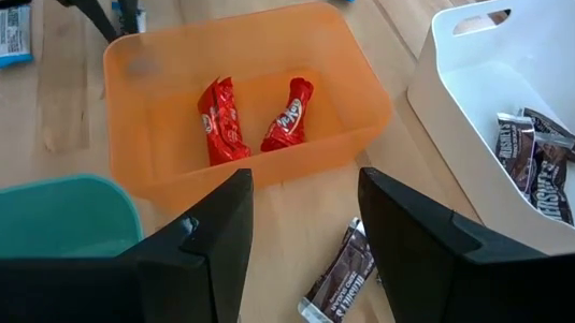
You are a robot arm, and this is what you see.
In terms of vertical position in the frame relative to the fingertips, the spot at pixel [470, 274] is further down.
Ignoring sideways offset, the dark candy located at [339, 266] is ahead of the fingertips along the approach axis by 0.089 m.
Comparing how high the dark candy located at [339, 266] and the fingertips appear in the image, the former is lower.
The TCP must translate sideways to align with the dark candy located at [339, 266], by 0.027 m right.
